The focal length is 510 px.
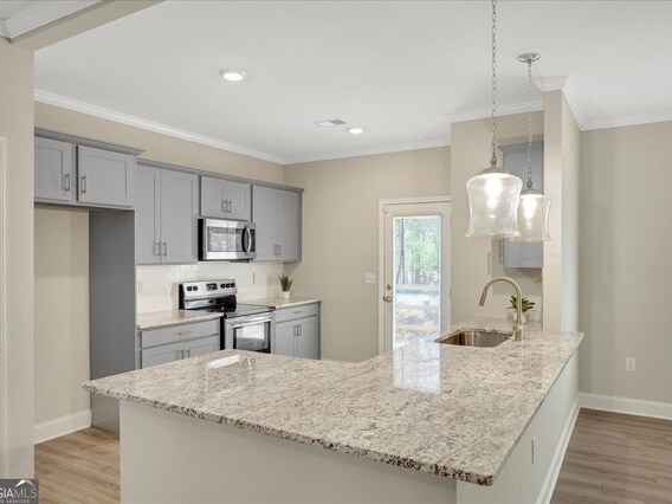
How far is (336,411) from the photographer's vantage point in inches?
64.6

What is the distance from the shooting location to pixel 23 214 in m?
2.78

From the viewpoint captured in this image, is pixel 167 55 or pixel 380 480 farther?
pixel 167 55

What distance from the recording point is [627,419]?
4342 millimetres

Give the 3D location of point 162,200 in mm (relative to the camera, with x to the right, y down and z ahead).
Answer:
(-1507, -447, 4448)

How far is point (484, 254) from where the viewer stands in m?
4.38

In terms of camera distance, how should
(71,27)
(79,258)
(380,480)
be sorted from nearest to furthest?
(380,480)
(71,27)
(79,258)

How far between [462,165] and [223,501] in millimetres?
3534

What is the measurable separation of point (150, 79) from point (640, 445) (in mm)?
4435

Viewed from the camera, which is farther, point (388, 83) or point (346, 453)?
point (388, 83)

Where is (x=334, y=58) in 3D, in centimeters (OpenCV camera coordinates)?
(-1, -122, 322)

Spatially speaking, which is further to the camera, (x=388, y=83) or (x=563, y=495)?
(x=388, y=83)

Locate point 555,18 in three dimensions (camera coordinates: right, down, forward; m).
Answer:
(1.15, -1.22, 2.65)

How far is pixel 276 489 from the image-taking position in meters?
1.66

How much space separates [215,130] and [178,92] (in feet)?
3.88

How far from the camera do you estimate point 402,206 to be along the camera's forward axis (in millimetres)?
5566

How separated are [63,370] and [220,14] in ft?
10.1

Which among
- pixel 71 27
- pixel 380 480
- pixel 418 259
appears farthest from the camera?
pixel 418 259

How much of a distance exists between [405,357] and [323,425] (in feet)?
3.45

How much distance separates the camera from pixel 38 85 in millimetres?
3754

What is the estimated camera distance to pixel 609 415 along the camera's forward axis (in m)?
4.44

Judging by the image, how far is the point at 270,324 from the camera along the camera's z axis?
5.24 m

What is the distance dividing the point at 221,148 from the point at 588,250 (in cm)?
385
